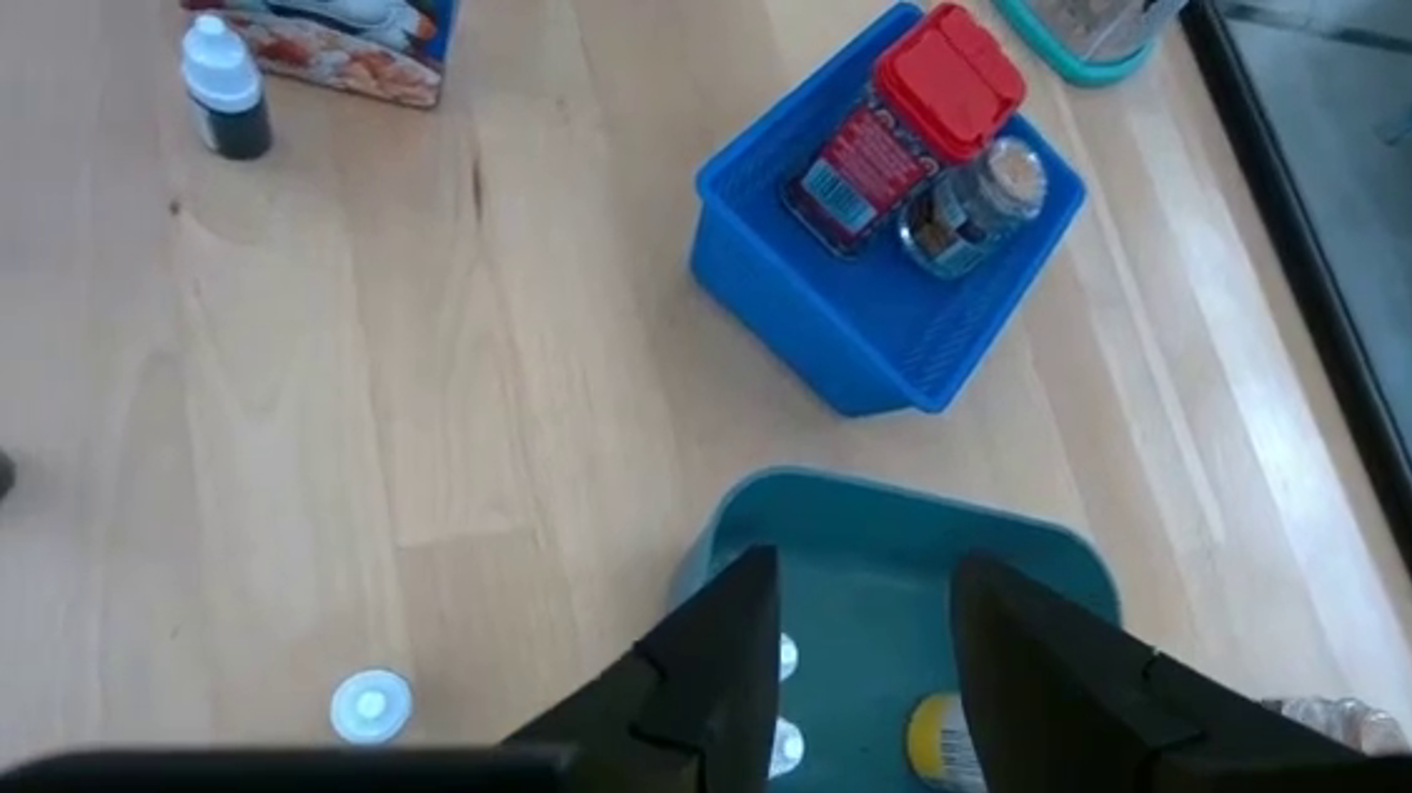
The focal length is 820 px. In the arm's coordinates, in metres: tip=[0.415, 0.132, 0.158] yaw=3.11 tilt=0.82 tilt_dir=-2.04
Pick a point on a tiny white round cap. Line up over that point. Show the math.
Tiny white round cap: pixel (371, 709)
Spot straight below the gripper: (604, 682)
Offset right in the picture: about -0.064 m
Offset up in the picture: about -0.012 m
Picture right, in the arm's axes = (cos(yaw), sin(yaw)) = (cos(3.11), sin(3.11)) = (-1.000, 0.032)
Picture up, in the arm's axes = (-sin(yaw), cos(yaw)) = (-0.032, -1.000)
Move = offset right * picture right + offset up * picture up = -0.064 * (-1.000, 0.032) + (-0.012) * (-0.032, -1.000) = (0.064, 0.010) m
New position = tip + move = (0.415, 0.132) + (0.064, 0.010) = (0.479, 0.142) m
Distance to move = sqrt(0.064^2 + 0.010^2) = 0.065 m
Lined up to begin with (within 0.02 m)? 0.065 >= 0.02, so no
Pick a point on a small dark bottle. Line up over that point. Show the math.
Small dark bottle: pixel (229, 98)
Spot straight below the gripper: (604, 682)
Offset right in the picture: about -0.128 m
Offset up in the picture: about 0.154 m
Picture right, in the arm's axes = (cos(yaw), sin(yaw)) = (cos(3.11), sin(3.11)) = (-1.000, 0.032)
Picture up, in the arm's axes = (-sin(yaw), cos(yaw)) = (-0.032, -1.000)
Move = offset right * picture right + offset up * picture up = -0.128 * (-1.000, 0.032) + 0.154 * (-0.032, -1.000) = (0.123, -0.158) m
New position = tip + move = (0.415, 0.132) + (0.123, -0.158) = (0.538, -0.026) m
Distance to move = sqrt(0.123^2 + (-0.158)^2) = 0.200 m
Lined up to begin with (within 0.02 m)? 0.200 >= 0.02, so no
